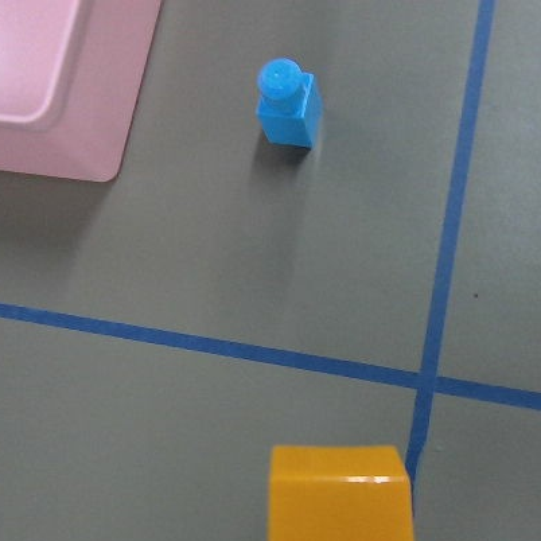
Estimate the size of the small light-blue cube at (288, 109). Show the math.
Physical size ≈ 5.7 cm
Endpoints: (287, 145), (291, 60)
Size in pixels = √((291 - 287)² + (145 - 60)²) = 85 px
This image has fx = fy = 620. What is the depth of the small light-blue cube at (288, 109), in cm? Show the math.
Distance = focal length · physical size / size in pixels = 620 · 5.7 / 85 = 41.6 cm
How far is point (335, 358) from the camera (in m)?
0.386
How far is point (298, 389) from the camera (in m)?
0.386
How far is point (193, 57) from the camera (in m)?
0.451
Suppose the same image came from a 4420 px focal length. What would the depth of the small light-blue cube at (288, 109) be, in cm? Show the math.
Distance = focal length · physical size / size in pixels = 4420 · 5.7 / 85 = 296.4 cm
